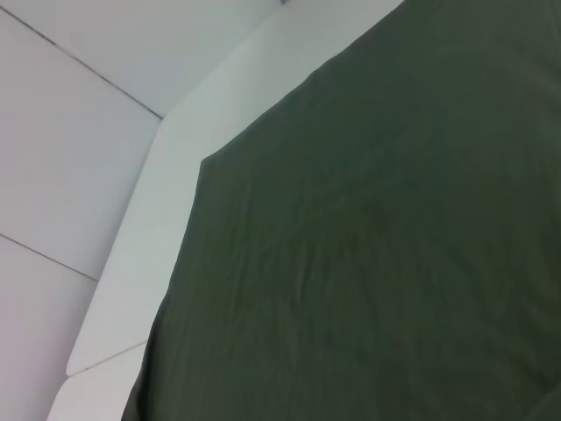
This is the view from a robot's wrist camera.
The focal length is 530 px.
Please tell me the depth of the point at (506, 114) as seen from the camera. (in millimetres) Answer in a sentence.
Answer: I'd estimate 387 millimetres.
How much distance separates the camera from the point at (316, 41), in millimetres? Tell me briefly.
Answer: 748 millimetres.
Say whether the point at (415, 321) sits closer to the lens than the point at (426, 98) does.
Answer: Yes.
